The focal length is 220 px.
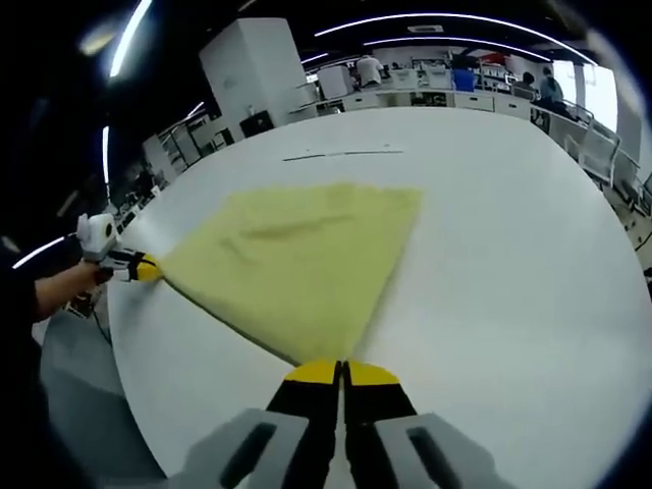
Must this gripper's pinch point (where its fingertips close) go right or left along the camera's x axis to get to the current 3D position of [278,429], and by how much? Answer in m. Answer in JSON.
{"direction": "left", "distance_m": 0.030}

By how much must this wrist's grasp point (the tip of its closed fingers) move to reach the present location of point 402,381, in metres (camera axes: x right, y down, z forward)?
(0.029, 0.020, -0.013)

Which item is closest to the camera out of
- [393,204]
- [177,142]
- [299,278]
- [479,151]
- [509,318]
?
[509,318]

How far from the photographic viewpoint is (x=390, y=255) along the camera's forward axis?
0.18 meters

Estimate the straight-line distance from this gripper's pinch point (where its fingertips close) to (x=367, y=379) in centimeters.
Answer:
4.0

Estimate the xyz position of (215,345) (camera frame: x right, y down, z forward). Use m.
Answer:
(-0.114, 0.079, 0.166)

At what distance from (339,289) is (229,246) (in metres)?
0.17

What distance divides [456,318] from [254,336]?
15.8 centimetres

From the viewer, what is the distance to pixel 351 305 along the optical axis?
6.07 inches

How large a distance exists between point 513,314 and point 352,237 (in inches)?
6.21

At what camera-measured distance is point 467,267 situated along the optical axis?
0.16 metres

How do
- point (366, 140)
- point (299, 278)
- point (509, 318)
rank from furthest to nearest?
point (366, 140)
point (299, 278)
point (509, 318)

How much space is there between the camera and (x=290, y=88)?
7.286 feet

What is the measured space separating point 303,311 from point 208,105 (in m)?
3.80

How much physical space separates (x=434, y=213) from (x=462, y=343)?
14.3cm

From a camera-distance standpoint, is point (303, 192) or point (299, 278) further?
point (303, 192)

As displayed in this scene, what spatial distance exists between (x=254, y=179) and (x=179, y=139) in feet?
22.63

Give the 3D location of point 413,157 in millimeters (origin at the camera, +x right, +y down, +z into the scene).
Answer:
(130, -178, 324)

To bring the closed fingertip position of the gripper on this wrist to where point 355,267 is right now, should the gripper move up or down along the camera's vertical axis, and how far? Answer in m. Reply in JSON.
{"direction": "up", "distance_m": 0.050}

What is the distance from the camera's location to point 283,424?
0.174 ft

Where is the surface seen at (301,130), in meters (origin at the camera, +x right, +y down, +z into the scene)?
(-0.149, -0.526, 0.747)

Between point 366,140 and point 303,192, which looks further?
point 366,140

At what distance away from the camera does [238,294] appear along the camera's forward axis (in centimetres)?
18.8

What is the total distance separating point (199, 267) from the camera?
0.802 feet

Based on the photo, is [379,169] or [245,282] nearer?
[245,282]

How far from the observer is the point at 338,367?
10.3cm

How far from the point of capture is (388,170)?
305mm
